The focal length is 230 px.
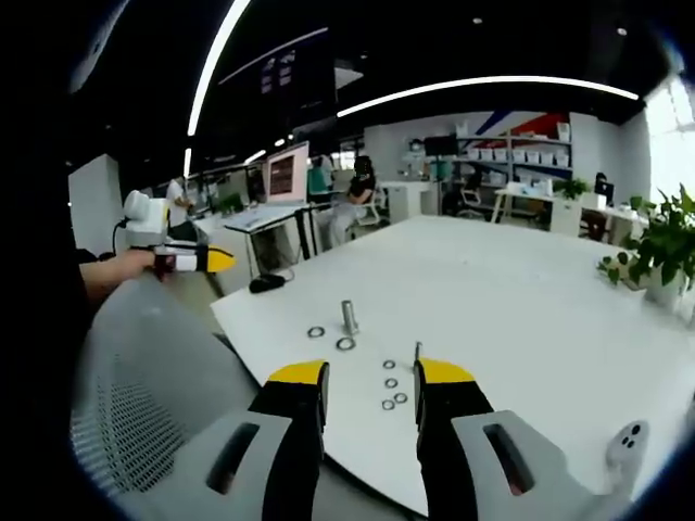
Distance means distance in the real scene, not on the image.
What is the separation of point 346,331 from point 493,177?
5081 mm

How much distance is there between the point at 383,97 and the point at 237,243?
4.519 metres

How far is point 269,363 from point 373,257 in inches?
19.64

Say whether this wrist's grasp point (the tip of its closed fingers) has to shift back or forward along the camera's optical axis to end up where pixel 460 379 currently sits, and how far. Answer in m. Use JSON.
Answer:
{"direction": "back", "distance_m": 0.048}

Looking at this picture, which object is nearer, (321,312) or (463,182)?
(321,312)

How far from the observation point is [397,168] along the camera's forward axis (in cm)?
591.8

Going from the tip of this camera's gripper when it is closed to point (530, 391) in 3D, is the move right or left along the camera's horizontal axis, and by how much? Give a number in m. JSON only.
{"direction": "right", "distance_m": 0.228}

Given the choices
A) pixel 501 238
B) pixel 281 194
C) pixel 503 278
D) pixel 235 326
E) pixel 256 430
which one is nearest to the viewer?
pixel 256 430

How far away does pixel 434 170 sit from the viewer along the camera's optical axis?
367.3 cm

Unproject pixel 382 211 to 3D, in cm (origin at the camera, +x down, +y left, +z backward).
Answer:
(-81.6, -34.3, -376.1)

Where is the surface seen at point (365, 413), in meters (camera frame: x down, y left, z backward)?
(0.201, -0.004, -0.255)

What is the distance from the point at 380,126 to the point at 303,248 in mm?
5937

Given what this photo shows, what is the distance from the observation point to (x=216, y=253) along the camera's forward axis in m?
0.287

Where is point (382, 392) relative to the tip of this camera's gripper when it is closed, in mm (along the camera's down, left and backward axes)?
(131, -18, -157)

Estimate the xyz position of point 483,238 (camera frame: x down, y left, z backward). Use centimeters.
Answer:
(-8.9, -49.4, -84.2)

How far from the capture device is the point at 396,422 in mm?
234

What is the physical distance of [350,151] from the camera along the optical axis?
5.581 m

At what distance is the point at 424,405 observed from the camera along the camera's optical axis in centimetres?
7.1

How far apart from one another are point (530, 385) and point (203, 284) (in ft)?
10.601

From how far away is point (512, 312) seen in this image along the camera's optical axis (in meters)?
0.397

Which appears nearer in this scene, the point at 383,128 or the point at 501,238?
the point at 501,238

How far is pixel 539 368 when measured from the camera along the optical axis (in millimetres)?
252

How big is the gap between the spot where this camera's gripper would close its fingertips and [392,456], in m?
0.181

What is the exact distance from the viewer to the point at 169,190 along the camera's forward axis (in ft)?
8.616

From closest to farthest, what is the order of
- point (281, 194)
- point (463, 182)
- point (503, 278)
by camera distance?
point (503, 278)
point (281, 194)
point (463, 182)

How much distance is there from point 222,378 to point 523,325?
540 mm

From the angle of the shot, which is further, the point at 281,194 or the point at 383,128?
the point at 383,128
